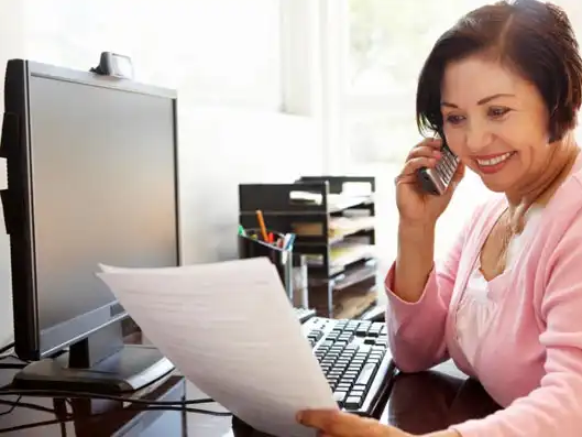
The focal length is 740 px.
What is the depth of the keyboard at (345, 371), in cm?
102.9
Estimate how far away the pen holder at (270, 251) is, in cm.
150.8
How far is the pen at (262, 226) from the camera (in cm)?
170.6
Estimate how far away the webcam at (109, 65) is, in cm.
103.0
